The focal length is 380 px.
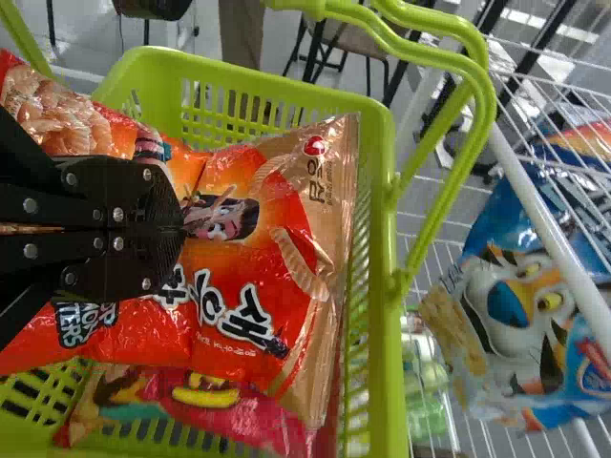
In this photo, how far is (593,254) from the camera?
1.128ft

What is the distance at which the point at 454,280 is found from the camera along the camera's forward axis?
47.2 cm

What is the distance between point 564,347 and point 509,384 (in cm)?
6.8

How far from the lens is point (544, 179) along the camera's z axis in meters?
0.395

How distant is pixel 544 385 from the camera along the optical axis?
35.2 centimetres

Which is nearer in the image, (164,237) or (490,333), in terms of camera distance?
(164,237)

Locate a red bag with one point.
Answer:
(258,277)

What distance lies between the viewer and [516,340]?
0.378m

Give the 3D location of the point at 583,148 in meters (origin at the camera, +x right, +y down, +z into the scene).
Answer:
(0.286, -0.082, 0.389)

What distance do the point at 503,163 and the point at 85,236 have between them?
0.876 ft

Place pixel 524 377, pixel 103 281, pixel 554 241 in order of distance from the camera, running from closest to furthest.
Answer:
pixel 103 281 → pixel 554 241 → pixel 524 377

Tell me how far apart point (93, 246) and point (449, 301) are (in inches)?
17.35

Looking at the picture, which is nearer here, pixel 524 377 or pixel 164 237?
pixel 164 237

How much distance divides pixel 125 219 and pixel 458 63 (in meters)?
0.139

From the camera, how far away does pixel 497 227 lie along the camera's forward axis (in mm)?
438

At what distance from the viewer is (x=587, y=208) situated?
14.19 inches

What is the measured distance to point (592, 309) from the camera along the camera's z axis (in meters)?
0.187

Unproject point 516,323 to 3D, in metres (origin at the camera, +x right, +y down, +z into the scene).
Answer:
(0.211, 0.100, 0.382)
